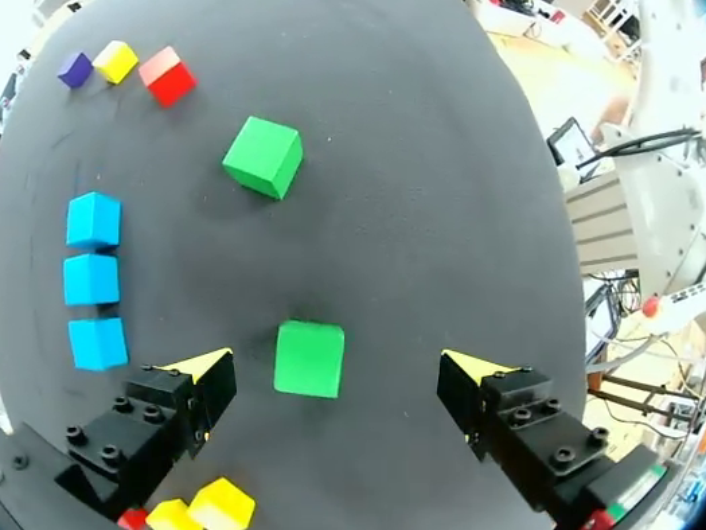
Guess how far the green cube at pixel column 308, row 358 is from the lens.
It's 11.8 cm away.
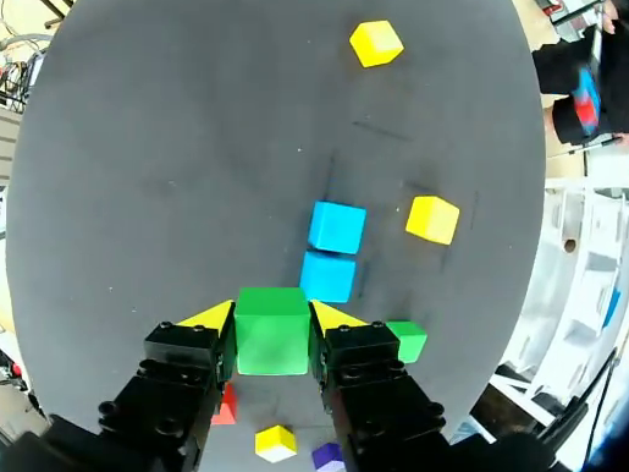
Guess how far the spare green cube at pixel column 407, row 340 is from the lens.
It's 19.8 cm away.
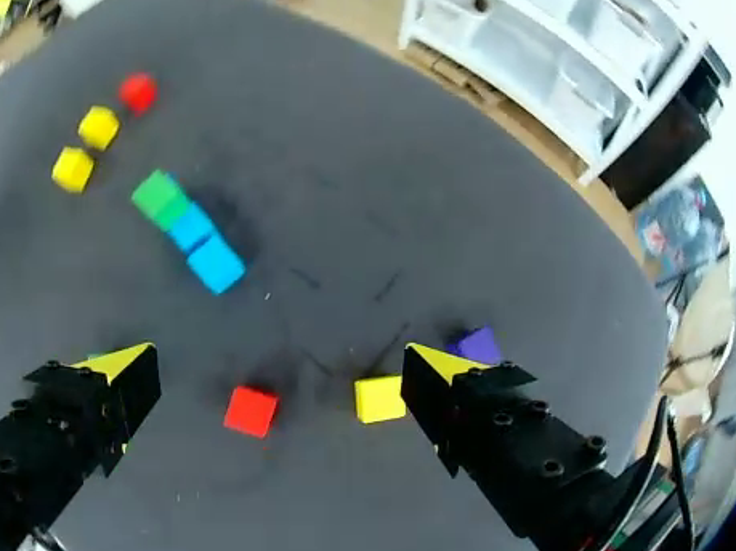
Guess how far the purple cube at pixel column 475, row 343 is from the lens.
It's 25.4 cm away.
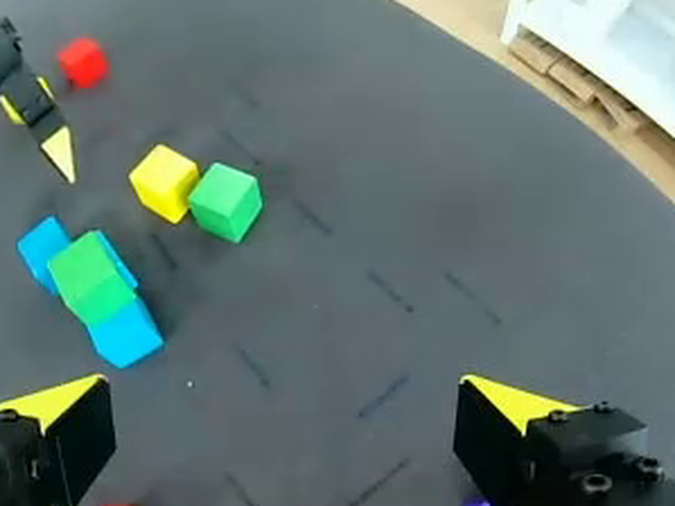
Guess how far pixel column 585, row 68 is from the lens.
It's 138.8 cm away.
